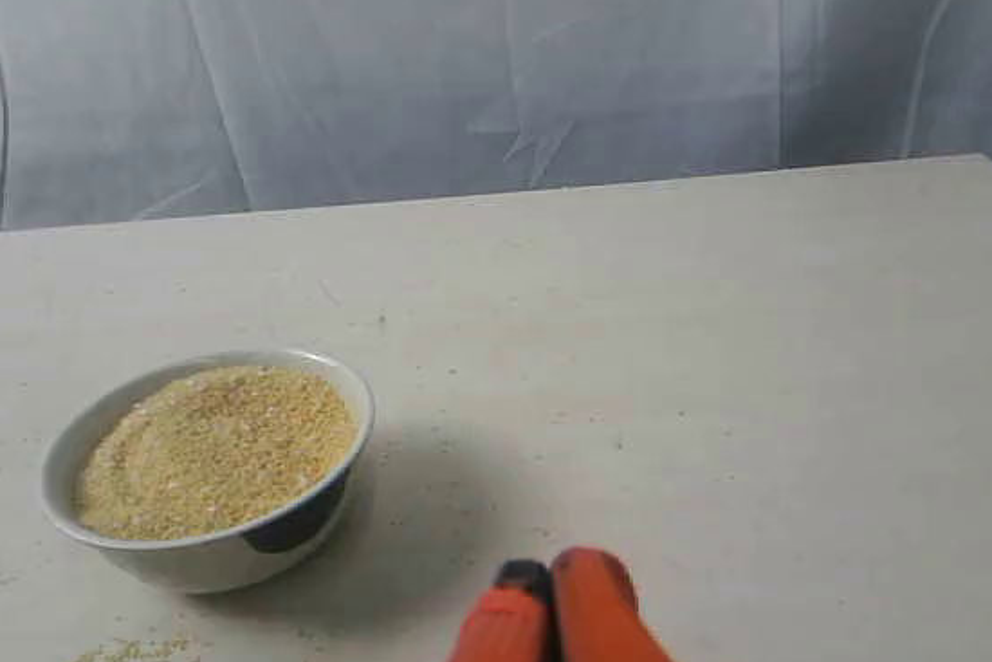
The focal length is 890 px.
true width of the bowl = 4.7 inches
